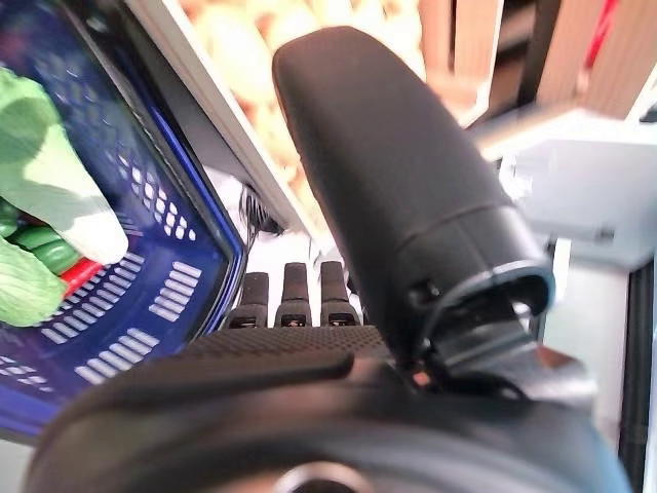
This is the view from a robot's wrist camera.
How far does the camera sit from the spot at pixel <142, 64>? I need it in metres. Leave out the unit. 0.314
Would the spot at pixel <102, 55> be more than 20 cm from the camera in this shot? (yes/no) yes
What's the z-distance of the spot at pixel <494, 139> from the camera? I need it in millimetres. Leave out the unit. 495
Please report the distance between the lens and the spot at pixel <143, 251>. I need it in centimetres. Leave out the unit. 50.5
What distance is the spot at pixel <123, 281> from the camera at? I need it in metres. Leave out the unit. 0.471
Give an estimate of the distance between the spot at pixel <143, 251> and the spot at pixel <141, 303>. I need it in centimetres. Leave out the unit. 9.1
